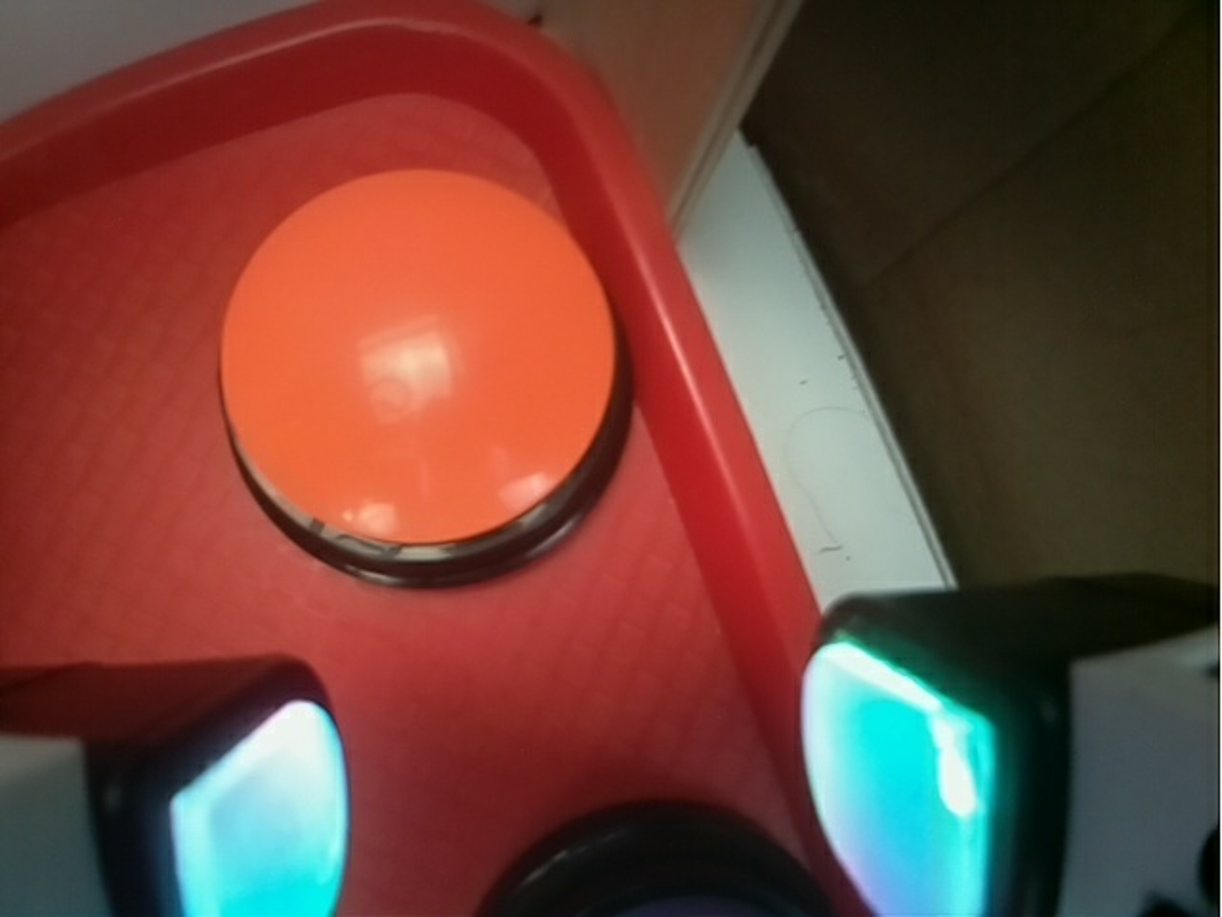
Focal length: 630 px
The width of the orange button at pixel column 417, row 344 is 0.072 metres.
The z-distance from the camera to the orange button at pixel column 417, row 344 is 0.113 metres.
